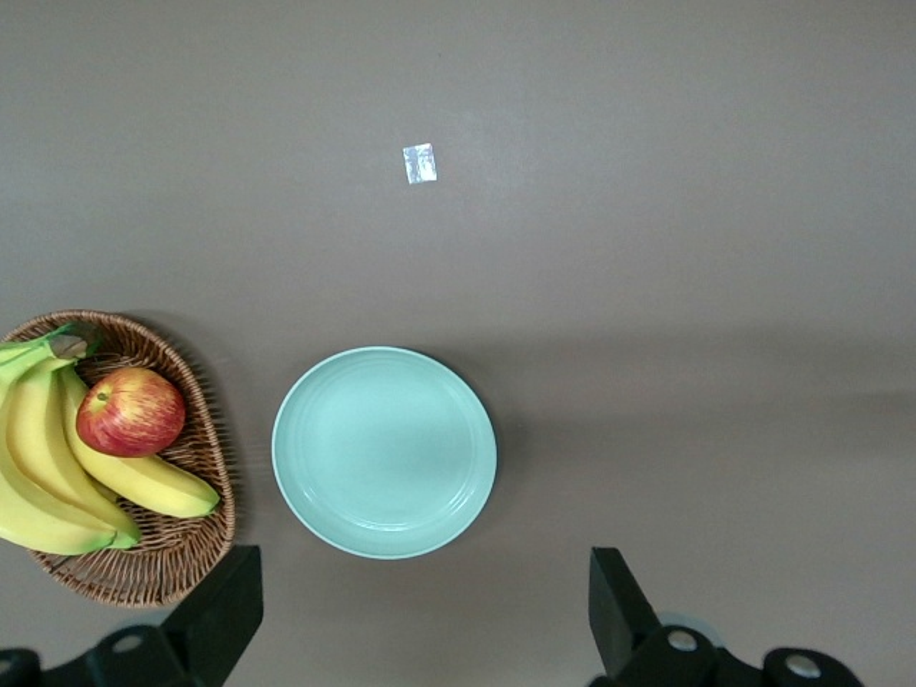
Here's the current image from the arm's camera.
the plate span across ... 19.8 cm
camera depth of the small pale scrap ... 46.1 cm
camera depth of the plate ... 50.7 cm
